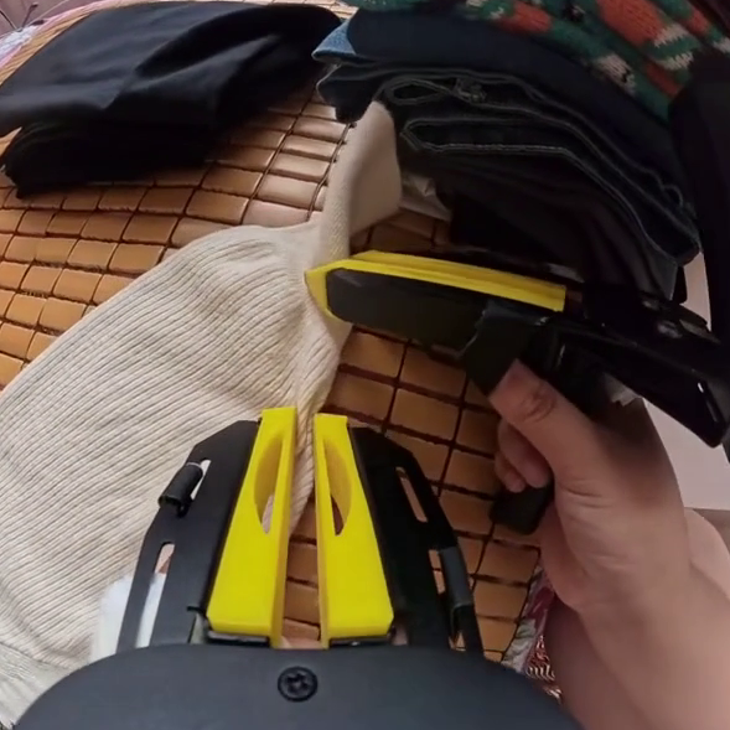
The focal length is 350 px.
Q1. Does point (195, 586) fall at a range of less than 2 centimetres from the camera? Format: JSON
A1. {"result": false}

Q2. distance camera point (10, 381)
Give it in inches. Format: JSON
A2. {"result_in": 6}

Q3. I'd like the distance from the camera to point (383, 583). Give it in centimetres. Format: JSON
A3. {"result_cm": 6}

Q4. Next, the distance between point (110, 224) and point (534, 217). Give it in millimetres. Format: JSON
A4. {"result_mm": 253}

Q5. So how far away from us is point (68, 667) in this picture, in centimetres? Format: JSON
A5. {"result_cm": 10}

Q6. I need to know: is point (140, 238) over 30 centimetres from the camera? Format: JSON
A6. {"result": false}

